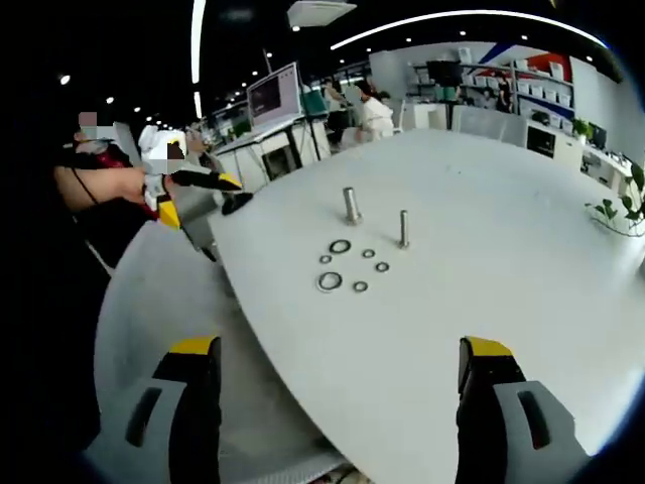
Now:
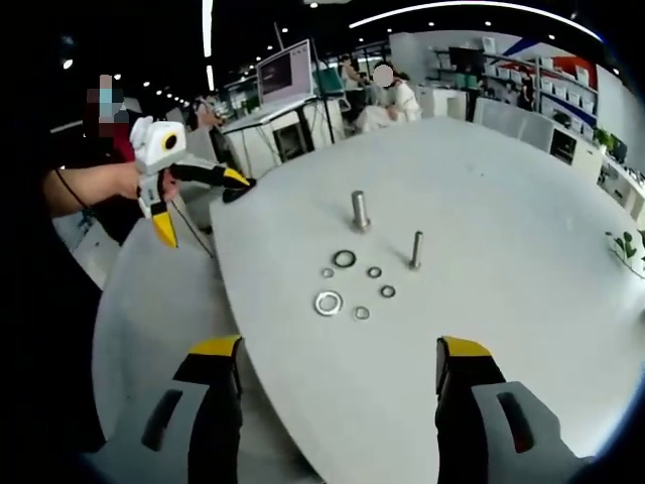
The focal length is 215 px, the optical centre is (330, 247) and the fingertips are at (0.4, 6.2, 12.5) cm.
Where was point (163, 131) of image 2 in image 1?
[168, 137]
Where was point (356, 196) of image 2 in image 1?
[346, 191]
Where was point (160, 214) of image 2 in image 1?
[166, 202]
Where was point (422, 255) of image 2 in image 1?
[410, 234]
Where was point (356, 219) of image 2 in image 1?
[348, 214]
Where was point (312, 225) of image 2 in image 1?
[309, 224]
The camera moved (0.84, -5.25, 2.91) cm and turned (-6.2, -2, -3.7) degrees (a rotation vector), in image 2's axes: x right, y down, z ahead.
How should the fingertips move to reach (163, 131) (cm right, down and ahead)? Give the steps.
Match in image 1: (168, 137)
Lens distortion: too large to triangulate
Estimated depth ≈ 15.5 cm
Right of the camera ≈ -18.2 cm
Down from the camera ≈ -12.7 cm
From the fingertips = (right, down, depth) - fingertips = (-18.2, -12.7, 15.5) - (0.4, 6.2, 12.5) = (-18.6, -18.9, 3.0) cm
Between the fingers? no
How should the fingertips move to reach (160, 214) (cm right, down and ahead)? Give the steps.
Match in image 1: (166, 202)
Lens distortion: too large to triangulate
Estimated depth ≈ 18.8 cm
Right of the camera ≈ -19.5 cm
Down from the camera ≈ -3.8 cm
From the fingertips = (right, down, depth) - fingertips = (-19.5, -3.8, 18.8) - (0.4, 6.2, 12.5) = (-19.9, -10.0, 6.3) cm
Between the fingers? no
